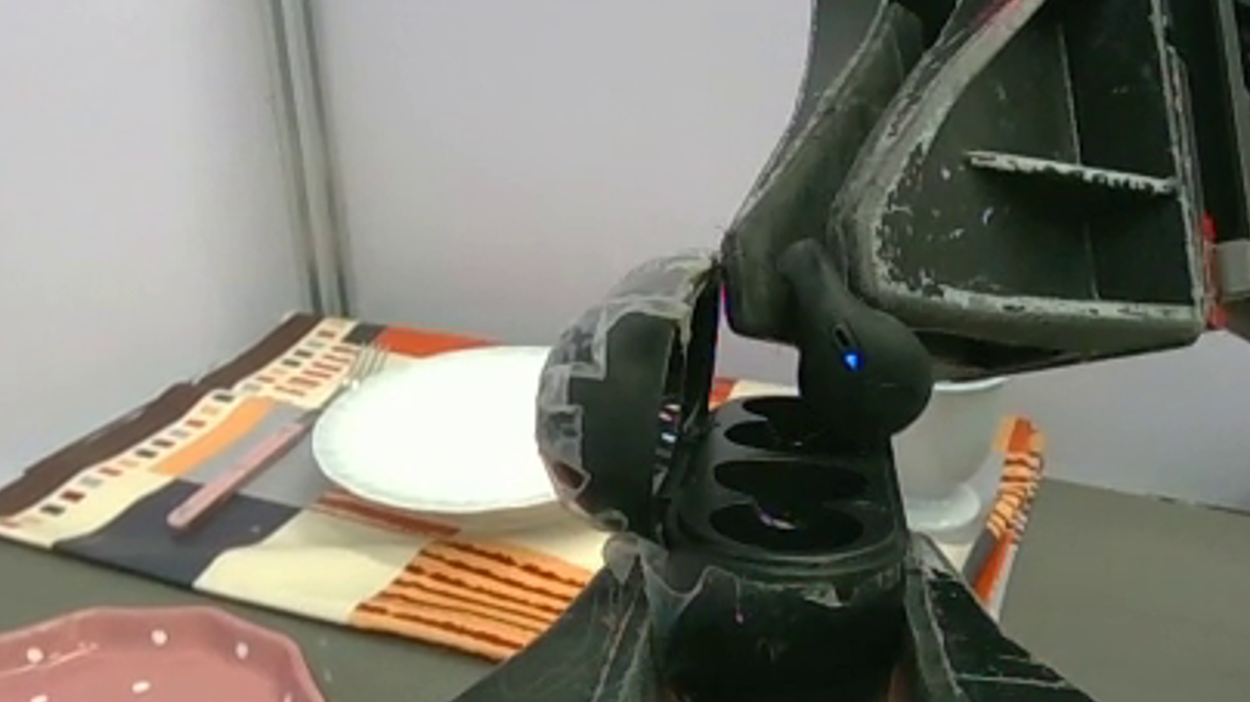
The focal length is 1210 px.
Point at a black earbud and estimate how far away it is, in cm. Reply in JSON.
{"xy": [864, 363], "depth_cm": 13.3}
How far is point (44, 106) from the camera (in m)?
0.702
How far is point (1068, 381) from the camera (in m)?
0.795
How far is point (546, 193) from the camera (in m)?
0.863
